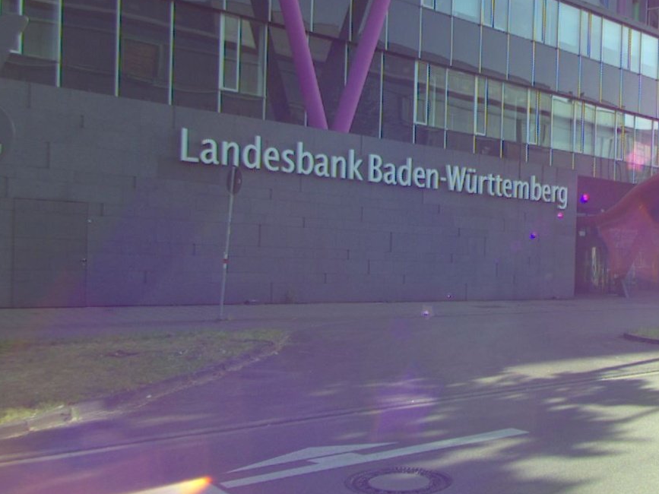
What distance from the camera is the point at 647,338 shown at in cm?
1459

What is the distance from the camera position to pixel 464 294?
2512cm

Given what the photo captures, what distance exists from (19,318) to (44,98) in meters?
5.31

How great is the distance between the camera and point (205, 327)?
1389 centimetres

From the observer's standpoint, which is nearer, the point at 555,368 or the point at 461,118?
the point at 555,368

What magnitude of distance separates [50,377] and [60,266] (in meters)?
9.86

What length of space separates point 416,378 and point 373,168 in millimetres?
13876

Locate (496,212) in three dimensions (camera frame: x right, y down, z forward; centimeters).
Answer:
(581, -116, 2580)

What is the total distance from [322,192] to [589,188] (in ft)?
46.1

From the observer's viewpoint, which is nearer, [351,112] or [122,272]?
[122,272]

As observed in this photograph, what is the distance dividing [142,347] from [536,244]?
18342 millimetres

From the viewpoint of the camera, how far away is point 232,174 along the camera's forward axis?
2084 centimetres

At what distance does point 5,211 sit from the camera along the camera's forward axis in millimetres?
18256

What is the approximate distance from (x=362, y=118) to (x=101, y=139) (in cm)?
840

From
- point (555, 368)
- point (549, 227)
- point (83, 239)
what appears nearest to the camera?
point (555, 368)

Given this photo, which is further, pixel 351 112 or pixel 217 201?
pixel 351 112

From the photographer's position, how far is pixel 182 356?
10.8 meters

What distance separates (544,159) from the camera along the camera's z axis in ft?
94.2

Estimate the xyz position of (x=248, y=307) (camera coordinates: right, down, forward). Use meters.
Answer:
(-2.00, 1.49, 19.89)

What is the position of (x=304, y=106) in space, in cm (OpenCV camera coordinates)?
(-65, -393, 2246)

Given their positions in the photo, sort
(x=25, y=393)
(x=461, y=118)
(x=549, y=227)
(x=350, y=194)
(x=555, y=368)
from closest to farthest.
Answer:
(x=25, y=393) → (x=555, y=368) → (x=350, y=194) → (x=549, y=227) → (x=461, y=118)

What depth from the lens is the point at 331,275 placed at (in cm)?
2243

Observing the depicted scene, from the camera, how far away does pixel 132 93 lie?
21192 millimetres
